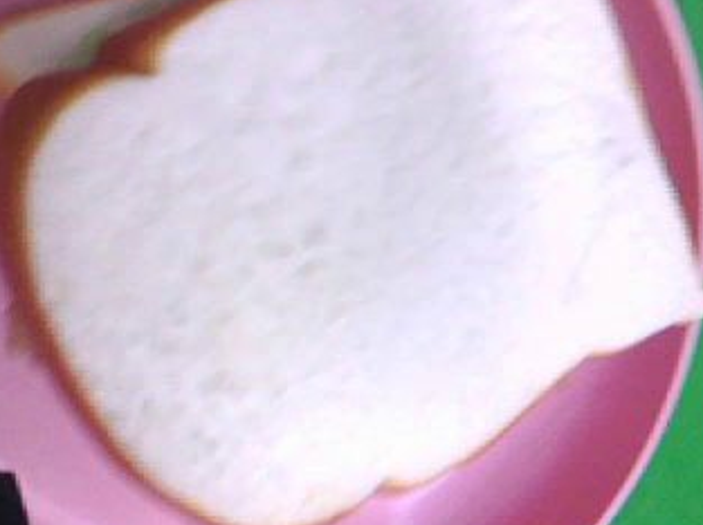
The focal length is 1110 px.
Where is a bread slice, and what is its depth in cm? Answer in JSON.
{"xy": [353, 198], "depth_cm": 22.1}
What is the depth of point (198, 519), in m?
0.24
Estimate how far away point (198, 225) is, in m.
0.21
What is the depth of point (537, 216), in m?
0.24
